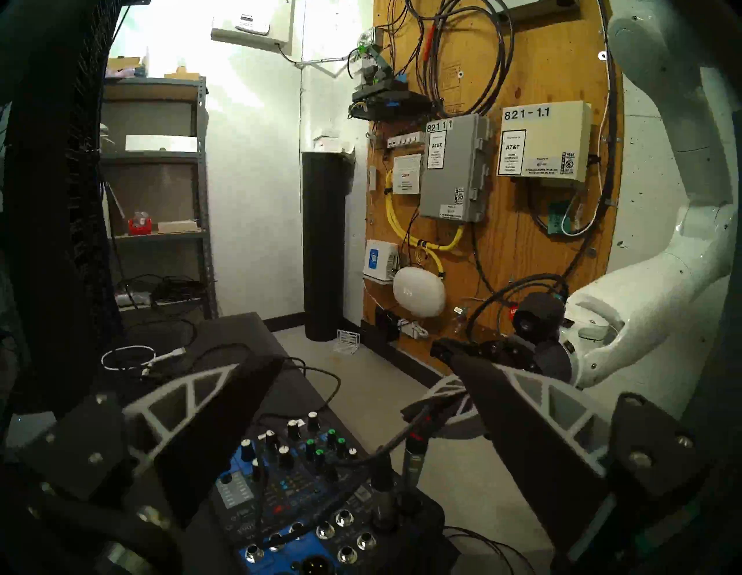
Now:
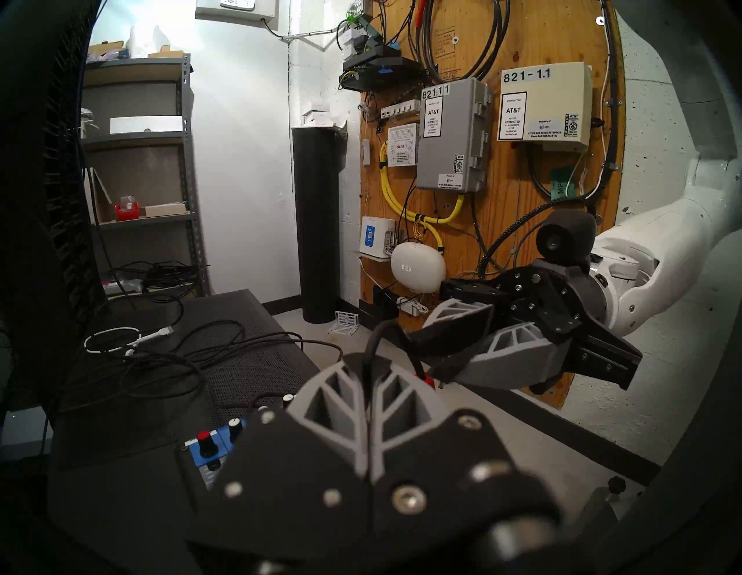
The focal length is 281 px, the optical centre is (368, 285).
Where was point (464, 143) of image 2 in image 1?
[465, 177]
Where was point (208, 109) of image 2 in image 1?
[222, 130]
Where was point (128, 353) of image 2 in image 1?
[144, 372]
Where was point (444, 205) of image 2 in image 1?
[446, 233]
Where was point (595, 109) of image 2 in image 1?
[592, 146]
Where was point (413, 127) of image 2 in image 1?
[418, 157]
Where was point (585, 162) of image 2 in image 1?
[581, 198]
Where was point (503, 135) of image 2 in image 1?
[503, 170]
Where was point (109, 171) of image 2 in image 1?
[123, 186]
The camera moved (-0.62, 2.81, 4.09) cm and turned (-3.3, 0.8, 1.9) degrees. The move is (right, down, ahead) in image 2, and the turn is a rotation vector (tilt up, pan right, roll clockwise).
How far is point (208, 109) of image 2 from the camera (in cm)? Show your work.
Same point in image 1: (222, 130)
Lens distortion: too large to triangulate
Depth ≈ 141.1 cm
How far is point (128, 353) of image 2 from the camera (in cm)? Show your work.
Same point in image 1: (144, 372)
Lens distortion: too large to triangulate
Depth ≈ 35.6 cm
